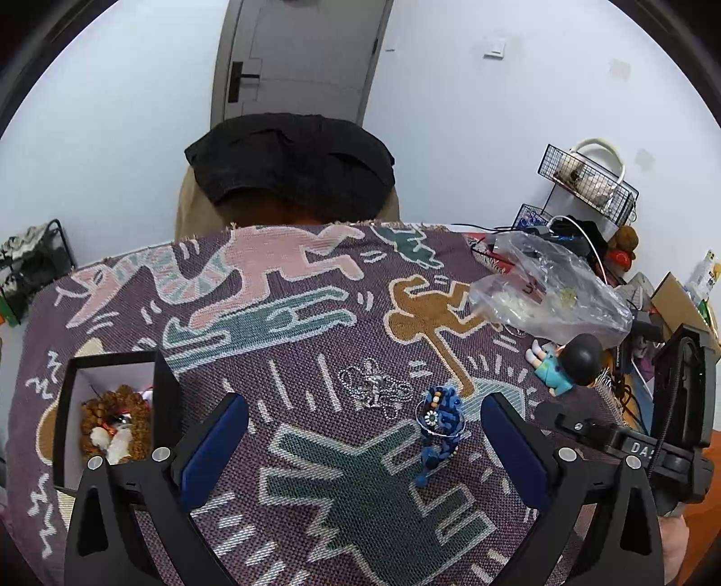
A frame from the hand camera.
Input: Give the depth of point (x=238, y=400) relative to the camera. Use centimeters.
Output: 10.1cm
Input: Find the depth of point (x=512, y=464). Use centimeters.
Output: 7.6cm
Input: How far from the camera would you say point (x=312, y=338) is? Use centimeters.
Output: 28.7cm
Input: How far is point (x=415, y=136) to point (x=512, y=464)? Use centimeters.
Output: 137.7cm
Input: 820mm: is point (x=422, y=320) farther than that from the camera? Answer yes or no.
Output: no
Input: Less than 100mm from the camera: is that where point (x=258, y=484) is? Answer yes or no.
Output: no
